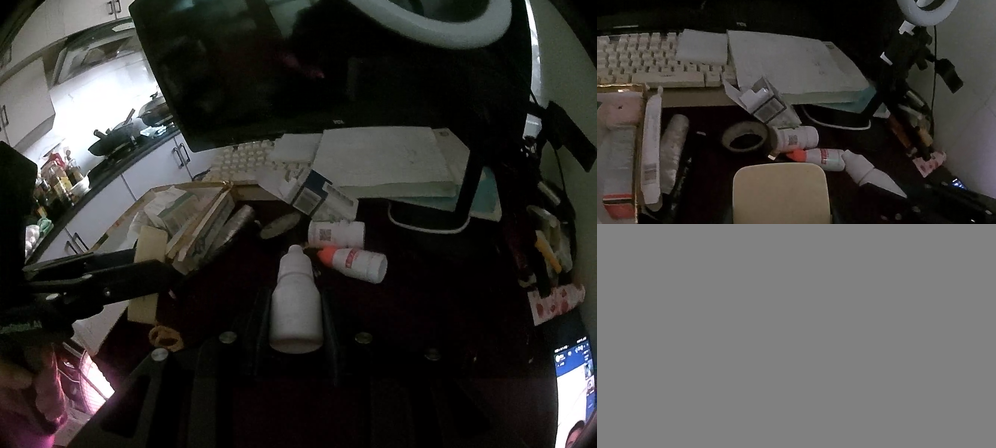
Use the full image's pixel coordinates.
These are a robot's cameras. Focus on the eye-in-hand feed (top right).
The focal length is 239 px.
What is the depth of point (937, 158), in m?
0.37
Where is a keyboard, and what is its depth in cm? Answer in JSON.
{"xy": [649, 63], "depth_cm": 28.9}
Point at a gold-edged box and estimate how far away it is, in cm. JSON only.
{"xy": [639, 163], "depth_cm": 18.1}
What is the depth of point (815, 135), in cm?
28.9
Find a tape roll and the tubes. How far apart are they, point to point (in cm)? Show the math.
Tape roll: pixel (744, 136), depth ≈ 27.2 cm
Tubes: pixel (651, 140), depth ≈ 19.8 cm
Difference across the image ≈ 7.8 cm
Depth difference = 27.2 - 19.8 = 7.4 cm
Distance = √(difference across the image² + depth difference²) = √(7.8² + 7.4²) = 10.8 cm
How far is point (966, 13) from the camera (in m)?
0.28
